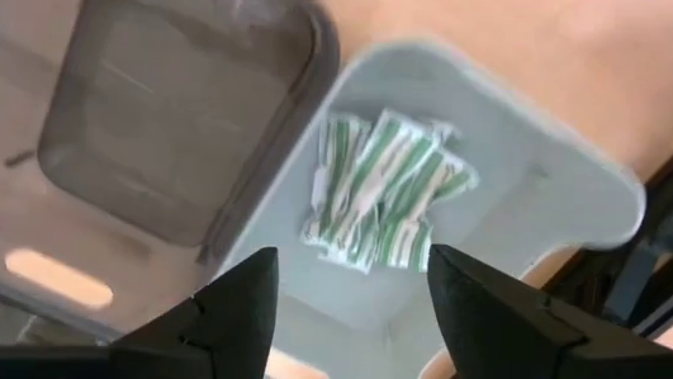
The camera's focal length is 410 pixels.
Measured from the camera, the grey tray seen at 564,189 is 22 cm away.
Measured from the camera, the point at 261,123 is 24 cm away.
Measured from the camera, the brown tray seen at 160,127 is 24 cm away.
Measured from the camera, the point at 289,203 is 26 cm away.
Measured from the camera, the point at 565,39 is 22 cm away.
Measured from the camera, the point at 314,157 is 25 cm away.
